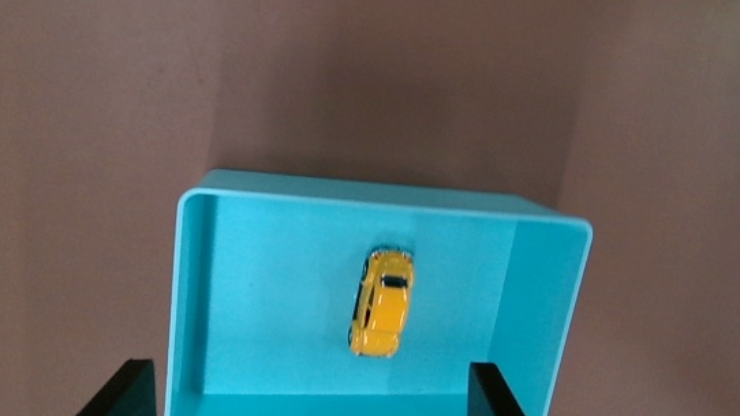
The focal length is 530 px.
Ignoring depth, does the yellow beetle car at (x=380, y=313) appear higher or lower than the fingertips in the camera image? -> higher
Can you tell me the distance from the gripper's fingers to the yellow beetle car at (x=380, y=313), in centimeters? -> 31.3cm
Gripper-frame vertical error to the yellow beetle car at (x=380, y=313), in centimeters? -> down by 8.9cm
